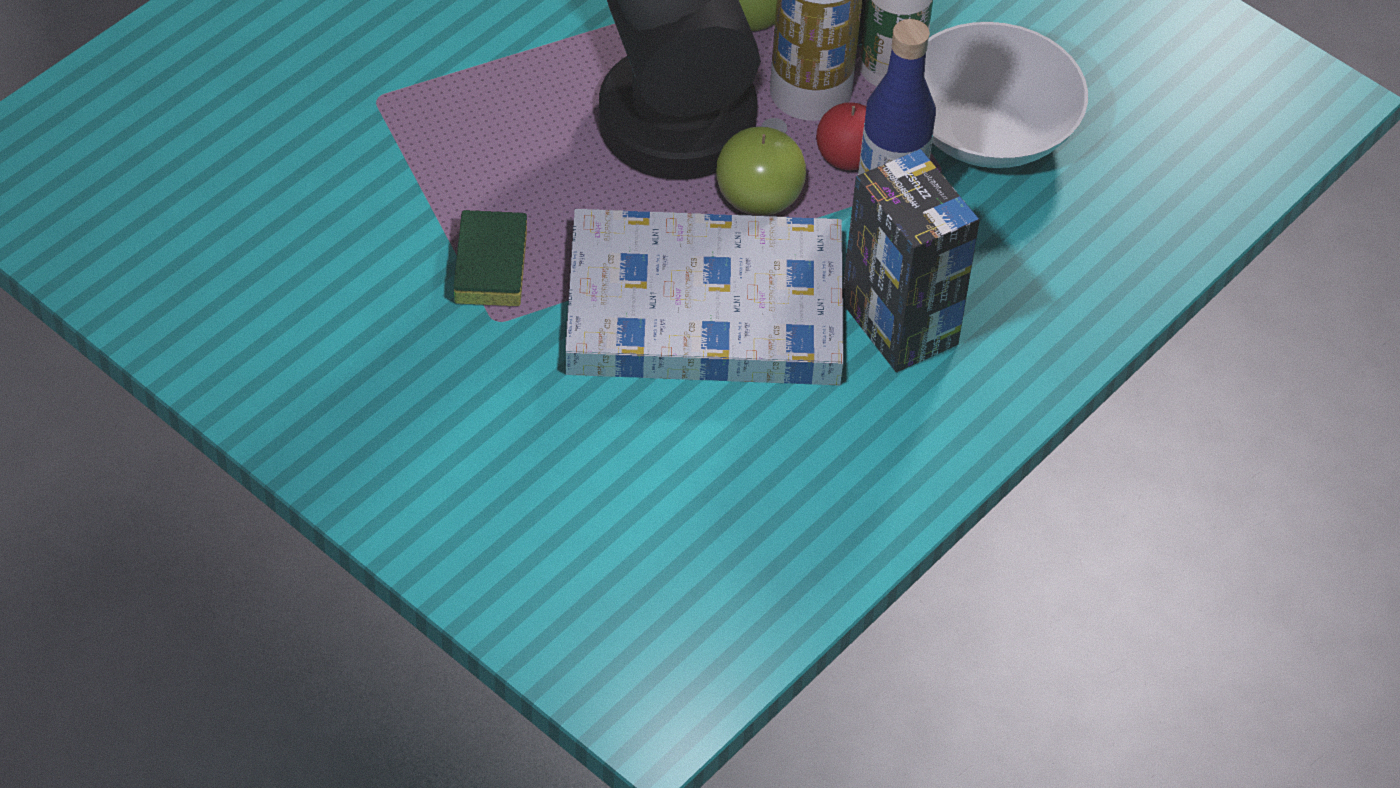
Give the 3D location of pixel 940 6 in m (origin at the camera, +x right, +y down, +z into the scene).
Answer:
(0.228, -0.368, 2.766)

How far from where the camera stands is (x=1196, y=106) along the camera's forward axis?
2.699 metres

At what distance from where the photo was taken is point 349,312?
2.514 metres

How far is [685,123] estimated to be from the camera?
2.602 metres

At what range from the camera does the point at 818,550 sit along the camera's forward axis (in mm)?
2380

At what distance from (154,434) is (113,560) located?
18.6 centimetres

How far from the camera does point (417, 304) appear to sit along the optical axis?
252.2 cm

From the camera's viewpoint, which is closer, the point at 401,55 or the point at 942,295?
the point at 942,295

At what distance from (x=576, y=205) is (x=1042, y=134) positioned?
43.2 cm

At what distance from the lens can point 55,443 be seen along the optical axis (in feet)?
11.459

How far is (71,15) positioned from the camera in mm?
3927

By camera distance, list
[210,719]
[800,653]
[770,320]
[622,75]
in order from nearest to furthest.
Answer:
[800,653], [770,320], [622,75], [210,719]

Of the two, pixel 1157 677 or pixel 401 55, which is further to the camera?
pixel 1157 677

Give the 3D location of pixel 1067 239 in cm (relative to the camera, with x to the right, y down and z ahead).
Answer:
(32.7, -13.8, 259.4)

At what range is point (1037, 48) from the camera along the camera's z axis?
2677mm

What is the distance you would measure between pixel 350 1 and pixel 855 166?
0.514 m

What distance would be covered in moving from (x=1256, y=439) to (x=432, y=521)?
148.2 cm
